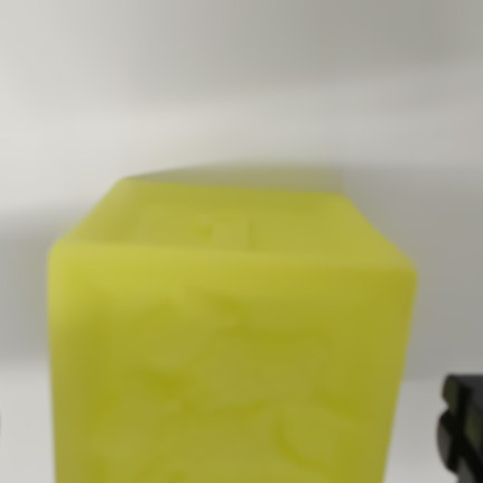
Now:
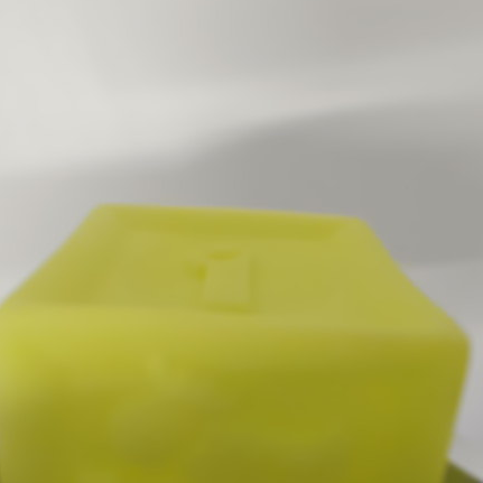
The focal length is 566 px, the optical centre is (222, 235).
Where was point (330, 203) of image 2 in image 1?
hidden
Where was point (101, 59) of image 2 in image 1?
[21, 56]
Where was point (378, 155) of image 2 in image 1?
[463, 206]
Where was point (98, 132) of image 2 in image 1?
[20, 171]
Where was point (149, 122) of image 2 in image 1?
[102, 156]
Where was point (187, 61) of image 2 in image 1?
[161, 58]
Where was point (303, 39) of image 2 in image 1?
[348, 23]
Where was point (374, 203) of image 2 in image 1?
[454, 278]
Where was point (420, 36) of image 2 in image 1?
out of view
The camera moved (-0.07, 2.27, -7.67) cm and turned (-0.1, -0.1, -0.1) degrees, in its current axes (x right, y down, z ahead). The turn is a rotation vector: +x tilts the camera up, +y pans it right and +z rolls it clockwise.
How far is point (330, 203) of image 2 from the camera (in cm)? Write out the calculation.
Same point in image 1: hidden, so can't triangulate
Depth by eye: about 21.5 cm
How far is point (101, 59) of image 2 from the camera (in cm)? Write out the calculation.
Same point in image 1: (21, 56)
Lens distortion: small
Without the rotation = (21, 56) rotated by (0.1, 0.1, 0.1) degrees = (22, 55)
Disparity in x = 22 - 101 = -79 px
Pixels from centre = 22 - 222 = -200 px
Depth = (focal length * move right - pixels from centre * move ahead) / disparity = (566 * (-0.07) - (-200) * (-7.67)) / (-79) = (-39.62 - 1534) / (-79) = -1573.62 / (-79) = 19.9 cm
